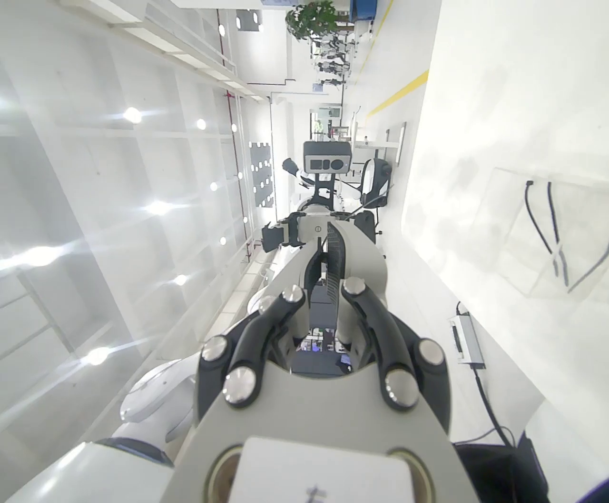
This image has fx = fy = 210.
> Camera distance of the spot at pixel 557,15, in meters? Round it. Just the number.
0.2
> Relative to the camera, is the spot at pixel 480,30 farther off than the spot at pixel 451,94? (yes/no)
no
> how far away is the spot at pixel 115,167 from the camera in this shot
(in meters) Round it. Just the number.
3.6
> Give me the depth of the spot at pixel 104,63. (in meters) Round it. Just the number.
3.5
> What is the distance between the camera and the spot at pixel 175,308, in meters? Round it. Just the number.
4.6
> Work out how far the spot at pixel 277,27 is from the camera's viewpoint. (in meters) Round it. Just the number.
5.7
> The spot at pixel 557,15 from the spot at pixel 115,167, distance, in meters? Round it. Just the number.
5.2
